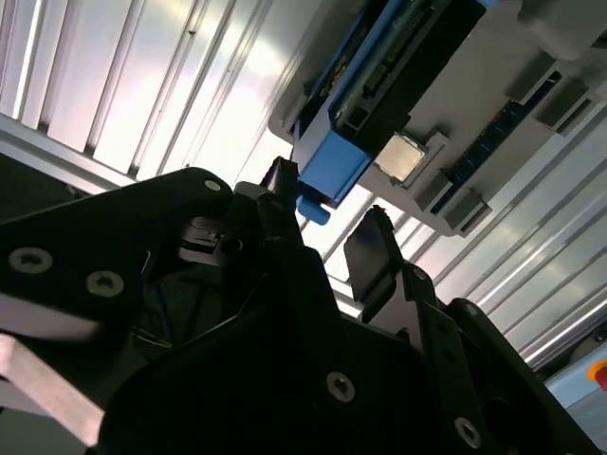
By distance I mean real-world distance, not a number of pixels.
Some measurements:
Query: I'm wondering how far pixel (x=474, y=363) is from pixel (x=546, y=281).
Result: It comes to 37.1 centimetres.
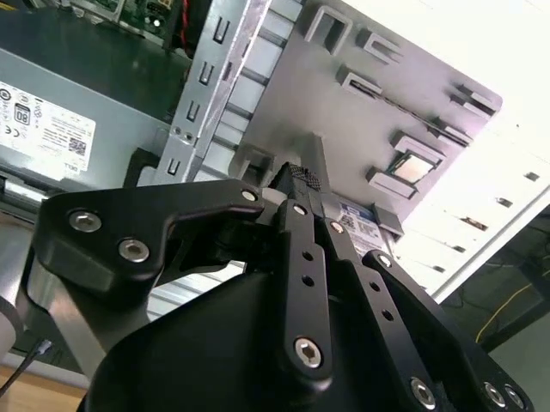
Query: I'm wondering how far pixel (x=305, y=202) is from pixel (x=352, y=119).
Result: It comes to 23.7 centimetres.
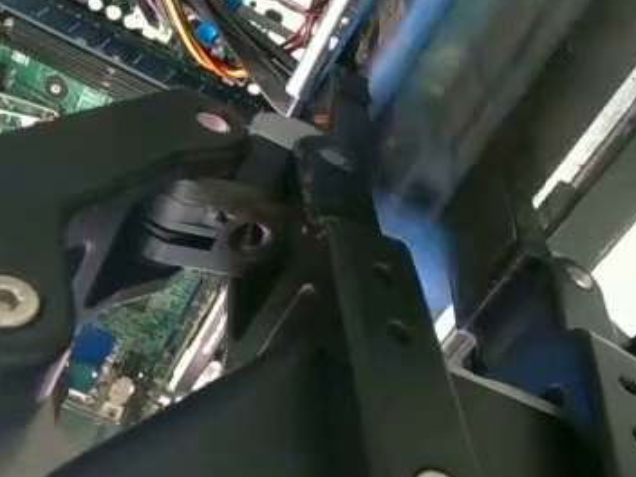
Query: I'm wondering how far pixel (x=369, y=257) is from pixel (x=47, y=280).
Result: It comes to 3.8 centimetres.
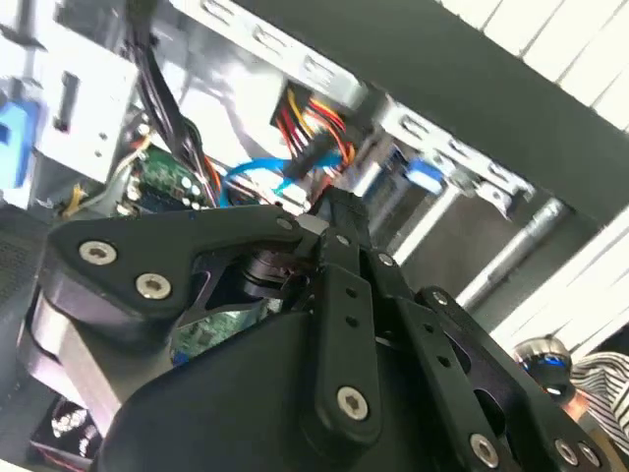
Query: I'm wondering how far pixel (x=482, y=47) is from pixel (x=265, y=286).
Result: It comes to 11.9 centimetres.
